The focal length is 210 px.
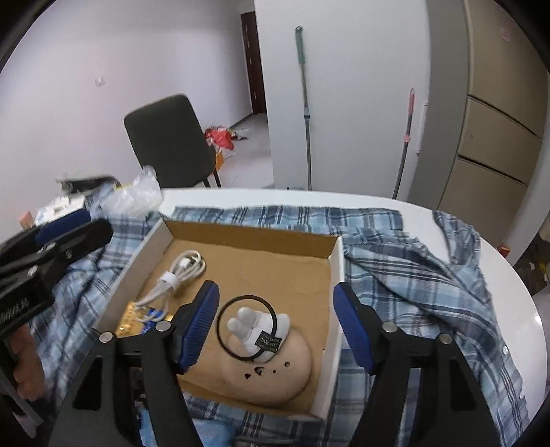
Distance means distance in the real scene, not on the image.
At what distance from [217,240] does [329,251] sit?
0.474 ft

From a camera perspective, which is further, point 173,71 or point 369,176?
point 173,71

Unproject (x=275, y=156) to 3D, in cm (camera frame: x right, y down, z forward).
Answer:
(1.1, -48.7, 135.9)

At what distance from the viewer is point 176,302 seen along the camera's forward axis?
0.726ft

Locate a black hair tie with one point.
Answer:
[248, 326]

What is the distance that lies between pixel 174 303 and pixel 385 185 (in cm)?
137.2

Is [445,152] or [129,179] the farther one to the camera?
[129,179]

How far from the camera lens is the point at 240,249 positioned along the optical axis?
274 mm

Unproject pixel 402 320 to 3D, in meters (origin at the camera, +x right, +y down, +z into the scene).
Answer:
(0.131, 0.093, 0.172)

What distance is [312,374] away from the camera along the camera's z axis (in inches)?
6.19

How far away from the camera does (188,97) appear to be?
6.639 feet

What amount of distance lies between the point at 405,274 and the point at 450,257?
0.368 feet

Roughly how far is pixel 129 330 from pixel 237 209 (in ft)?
0.799

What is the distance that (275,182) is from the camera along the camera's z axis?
1504 mm

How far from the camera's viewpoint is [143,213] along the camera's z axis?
0.333 m

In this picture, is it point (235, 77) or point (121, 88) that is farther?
point (235, 77)

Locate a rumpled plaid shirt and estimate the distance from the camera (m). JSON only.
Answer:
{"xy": [412, 261], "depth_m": 0.205}

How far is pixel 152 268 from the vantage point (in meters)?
0.253

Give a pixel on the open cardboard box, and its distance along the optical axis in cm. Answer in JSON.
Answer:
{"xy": [338, 268], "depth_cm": 20.1}

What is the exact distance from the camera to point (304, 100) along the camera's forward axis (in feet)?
3.351
